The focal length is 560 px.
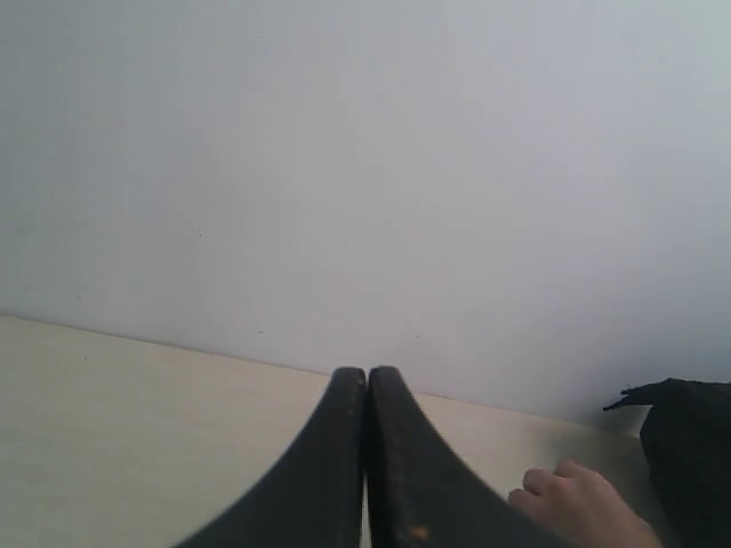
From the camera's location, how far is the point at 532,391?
75.6cm

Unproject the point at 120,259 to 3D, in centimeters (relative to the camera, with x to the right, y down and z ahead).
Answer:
(-30.5, 1.0, 70.9)

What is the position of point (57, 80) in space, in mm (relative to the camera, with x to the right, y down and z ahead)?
(-341, -190, 632)

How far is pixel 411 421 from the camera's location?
92 millimetres

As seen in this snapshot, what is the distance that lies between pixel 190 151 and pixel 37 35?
0.197 m

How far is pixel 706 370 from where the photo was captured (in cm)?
73.5

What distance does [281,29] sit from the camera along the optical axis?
0.603m

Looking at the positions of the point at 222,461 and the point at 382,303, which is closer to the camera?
the point at 222,461

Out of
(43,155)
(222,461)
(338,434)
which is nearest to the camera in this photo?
(338,434)

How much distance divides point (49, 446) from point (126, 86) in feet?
1.255

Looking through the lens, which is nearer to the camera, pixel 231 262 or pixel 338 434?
pixel 338 434

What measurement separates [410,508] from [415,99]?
1.944ft

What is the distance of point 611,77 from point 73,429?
0.666m

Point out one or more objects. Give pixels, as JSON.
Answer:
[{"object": "black sleeve", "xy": [692, 457]}]

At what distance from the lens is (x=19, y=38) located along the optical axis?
0.617m

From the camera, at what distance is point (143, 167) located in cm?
66.5

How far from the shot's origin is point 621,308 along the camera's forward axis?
707 millimetres

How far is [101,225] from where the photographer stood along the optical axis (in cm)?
69.3
